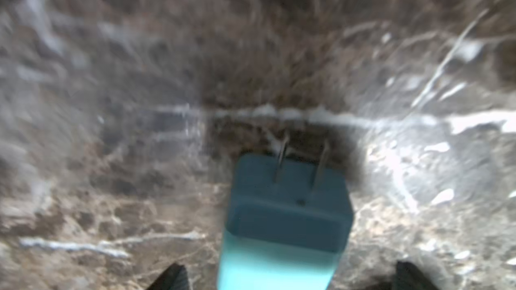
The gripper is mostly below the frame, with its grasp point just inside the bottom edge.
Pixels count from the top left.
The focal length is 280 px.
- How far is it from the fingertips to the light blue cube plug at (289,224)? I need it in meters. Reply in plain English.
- Measured at the fingertips, my distance to the light blue cube plug at (289,224) is 0.023 meters.
